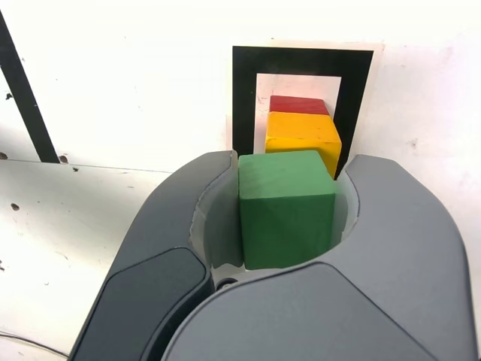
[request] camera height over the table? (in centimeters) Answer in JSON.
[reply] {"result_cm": 22.5}
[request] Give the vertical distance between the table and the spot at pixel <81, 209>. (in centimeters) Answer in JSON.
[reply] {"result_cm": 0.0}
